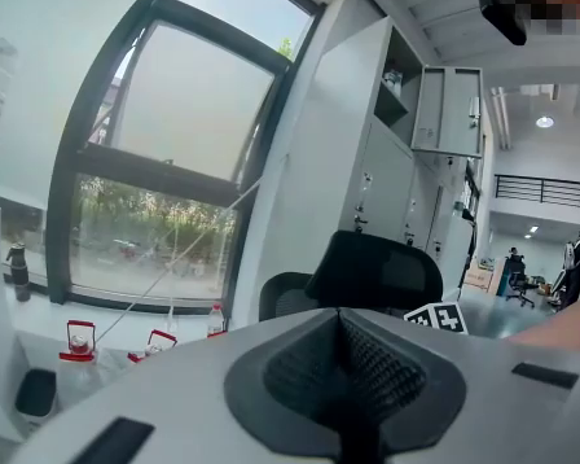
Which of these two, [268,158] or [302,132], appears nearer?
[302,132]

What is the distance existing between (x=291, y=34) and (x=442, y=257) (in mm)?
1797

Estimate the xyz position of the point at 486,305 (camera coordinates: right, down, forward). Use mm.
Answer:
(3355, 1445, 2323)

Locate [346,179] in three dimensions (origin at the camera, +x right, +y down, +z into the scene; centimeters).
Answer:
(14.4, -13.7, 48.4)

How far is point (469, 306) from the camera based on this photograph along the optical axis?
230.3cm

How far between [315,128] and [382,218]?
41.0cm

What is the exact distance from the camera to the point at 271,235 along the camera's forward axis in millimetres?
827

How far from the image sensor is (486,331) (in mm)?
1563

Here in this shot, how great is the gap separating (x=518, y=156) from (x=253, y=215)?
7533 mm

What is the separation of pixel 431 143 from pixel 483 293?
15.313ft

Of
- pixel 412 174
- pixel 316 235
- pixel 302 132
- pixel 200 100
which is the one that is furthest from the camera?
pixel 200 100

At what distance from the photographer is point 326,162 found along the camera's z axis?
0.568 meters

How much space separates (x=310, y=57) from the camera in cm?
88.0

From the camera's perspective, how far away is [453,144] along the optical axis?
494 millimetres

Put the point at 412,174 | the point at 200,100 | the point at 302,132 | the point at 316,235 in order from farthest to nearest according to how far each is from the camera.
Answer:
the point at 200,100 → the point at 302,132 → the point at 412,174 → the point at 316,235

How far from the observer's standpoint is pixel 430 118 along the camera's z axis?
1.810 ft

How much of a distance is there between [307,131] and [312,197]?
0.306 m

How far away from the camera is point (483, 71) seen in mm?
848

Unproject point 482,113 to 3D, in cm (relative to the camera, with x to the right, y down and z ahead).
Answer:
(68.1, -43.4, 41.9)

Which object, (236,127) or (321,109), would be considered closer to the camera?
(321,109)

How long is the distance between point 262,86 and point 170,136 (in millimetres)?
610

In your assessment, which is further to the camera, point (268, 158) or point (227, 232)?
point (227, 232)

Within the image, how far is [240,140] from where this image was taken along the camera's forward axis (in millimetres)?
1111
